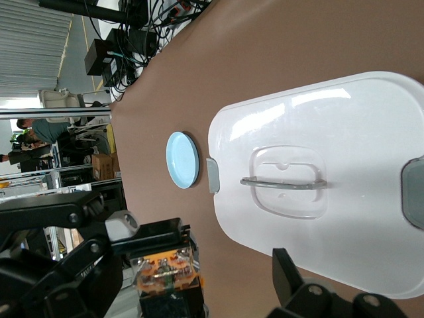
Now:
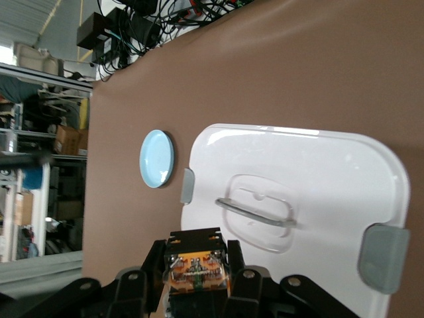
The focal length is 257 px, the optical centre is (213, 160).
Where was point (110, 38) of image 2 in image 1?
[114, 59]
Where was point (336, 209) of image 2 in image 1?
[364, 157]
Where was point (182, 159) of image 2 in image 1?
[204, 152]
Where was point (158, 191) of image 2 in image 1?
[191, 190]
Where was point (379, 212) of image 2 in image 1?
[412, 147]
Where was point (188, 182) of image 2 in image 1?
[212, 171]
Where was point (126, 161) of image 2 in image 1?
[156, 169]
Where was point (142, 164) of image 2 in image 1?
[171, 168]
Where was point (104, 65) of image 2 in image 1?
[115, 86]
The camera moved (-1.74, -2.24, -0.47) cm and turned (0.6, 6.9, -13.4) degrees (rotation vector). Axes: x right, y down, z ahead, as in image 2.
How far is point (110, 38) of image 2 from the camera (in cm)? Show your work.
Same point in image 1: (114, 59)
Lens distortion: small
Corrected for the turn = (114, 59) rotated by (-0.6, -6.9, 13.4) degrees = (105, 32)
Parallax in y = 32 − 38 = -6 px, too small to triangulate
Depth ≈ 109.2 cm
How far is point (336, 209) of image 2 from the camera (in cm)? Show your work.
Same point in image 1: (364, 157)
Lens distortion: small
Corrected for the turn = (364, 157) rotated by (-0.6, -6.9, 13.4) degrees = (322, 189)
Parallax in y = 189 − 209 = -20 px
Pixels from centre = 189 − 160 = 29 px
Depth = (focal length × move down − pixels from centre × move ahead) / parallax = (257 × (-2.24) − 29 × (-0.47)) / (-20) = (-575.68 − (-13.63)) / (-20) = -562.05 / (-20) = 28.1 cm
